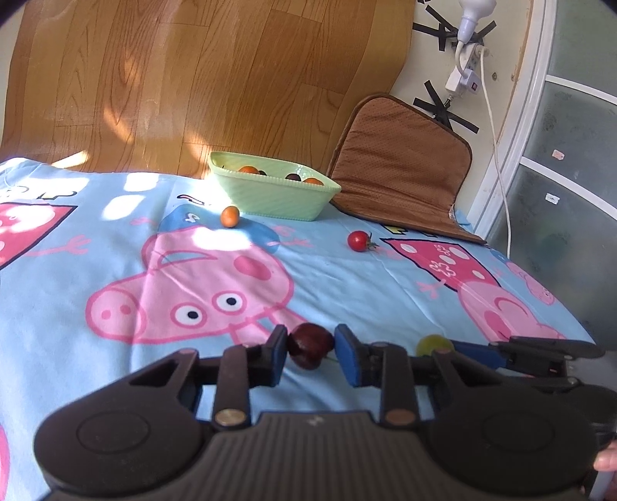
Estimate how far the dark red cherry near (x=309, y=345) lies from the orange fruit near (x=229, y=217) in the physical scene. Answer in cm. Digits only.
19.4

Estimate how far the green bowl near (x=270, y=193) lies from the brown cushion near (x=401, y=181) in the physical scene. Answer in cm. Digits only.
37.8

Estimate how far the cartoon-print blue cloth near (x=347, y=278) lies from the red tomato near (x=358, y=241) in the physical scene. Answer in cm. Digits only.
6.8

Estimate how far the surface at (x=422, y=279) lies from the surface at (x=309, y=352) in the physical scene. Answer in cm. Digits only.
22.0

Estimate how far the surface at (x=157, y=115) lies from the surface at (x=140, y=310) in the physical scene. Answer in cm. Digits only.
38.9

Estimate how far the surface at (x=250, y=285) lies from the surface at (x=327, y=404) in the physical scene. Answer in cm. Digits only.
11.1

